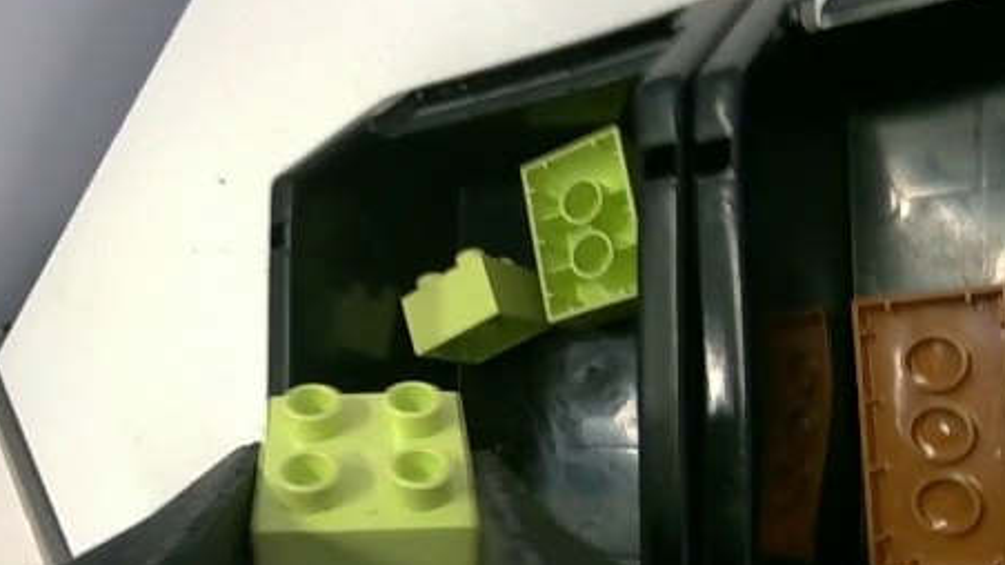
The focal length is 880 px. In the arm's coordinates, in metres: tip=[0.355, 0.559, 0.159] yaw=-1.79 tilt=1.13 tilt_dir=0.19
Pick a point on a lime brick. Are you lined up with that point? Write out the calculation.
Lime brick: at (365, 499)
Where the gripper would land if lowered vertically: (364, 468)
Offset right in the image ~ 0.012 m
Offset up in the image ~ -0.004 m
Image right, in the arm's axes = (cos(yaw), sin(yaw)) = (cos(-1.79), sin(-1.79)) = (-0.217, -0.976)
Image up, in the arm's axes = (-sin(yaw), cos(yaw)) = (0.976, -0.217)
Move = offset right * image right + offset up * image up = 0.012 * (-0.217, -0.976) + (-0.004) * (0.976, -0.217) = (-0.007, -0.011) m
New position = tip + move = (0.355, 0.559) + (-0.007, -0.011) = (0.348, 0.548) m
Length of the move = sqrt((-0.007)**2 + (-0.011)**2) = 0.013 m
Lined up (within 0.02 m)? 0.013 < 0.02, so yes
